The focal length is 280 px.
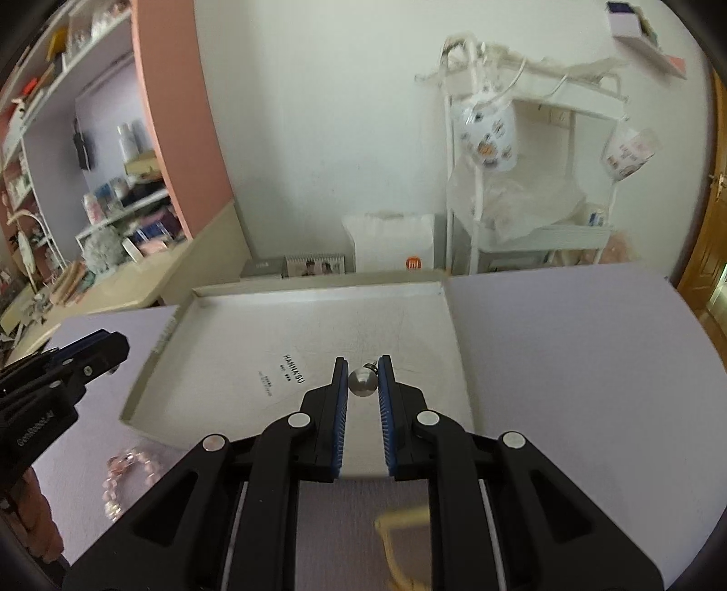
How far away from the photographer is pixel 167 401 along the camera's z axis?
0.208 m

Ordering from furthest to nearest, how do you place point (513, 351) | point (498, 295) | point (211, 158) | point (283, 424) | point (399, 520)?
point (211, 158) > point (498, 295) > point (513, 351) > point (399, 520) > point (283, 424)

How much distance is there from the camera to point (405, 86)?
20.63 inches

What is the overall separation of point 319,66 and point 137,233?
1.892 feet

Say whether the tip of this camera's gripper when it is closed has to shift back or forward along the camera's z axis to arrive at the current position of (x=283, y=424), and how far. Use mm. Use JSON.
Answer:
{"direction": "back", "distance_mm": 56}

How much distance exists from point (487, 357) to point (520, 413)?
5.8 cm

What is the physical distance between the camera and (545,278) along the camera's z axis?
278 millimetres

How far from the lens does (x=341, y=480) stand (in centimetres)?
15.5

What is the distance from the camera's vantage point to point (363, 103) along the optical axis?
55.8 cm

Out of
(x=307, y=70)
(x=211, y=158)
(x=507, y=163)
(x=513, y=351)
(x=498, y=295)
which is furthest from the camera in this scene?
(x=211, y=158)

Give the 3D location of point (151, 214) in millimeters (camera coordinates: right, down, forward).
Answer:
(-498, -192, 503)

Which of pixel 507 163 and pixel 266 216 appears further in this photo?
pixel 266 216

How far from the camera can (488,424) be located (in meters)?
0.171

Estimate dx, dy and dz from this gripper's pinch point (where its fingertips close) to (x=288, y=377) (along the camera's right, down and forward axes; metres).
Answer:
(-0.063, 0.032, 0.096)

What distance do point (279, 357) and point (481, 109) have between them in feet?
1.292

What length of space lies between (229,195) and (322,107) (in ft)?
1.114

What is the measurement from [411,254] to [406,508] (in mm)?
647

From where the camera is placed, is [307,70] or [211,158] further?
[211,158]

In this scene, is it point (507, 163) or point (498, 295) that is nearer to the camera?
point (498, 295)

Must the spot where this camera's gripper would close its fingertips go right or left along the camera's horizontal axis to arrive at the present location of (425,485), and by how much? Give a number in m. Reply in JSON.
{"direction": "right", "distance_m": 0.039}

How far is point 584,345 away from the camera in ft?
0.662

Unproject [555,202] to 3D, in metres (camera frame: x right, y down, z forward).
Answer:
(0.324, -0.157, 0.371)

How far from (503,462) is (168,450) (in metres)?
0.249

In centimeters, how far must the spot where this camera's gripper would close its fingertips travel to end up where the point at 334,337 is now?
12.7

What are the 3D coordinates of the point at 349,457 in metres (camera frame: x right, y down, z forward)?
(-0.009, 0.109, 0.167)

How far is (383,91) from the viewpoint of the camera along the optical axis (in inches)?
21.07

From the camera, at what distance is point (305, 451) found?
0.217ft
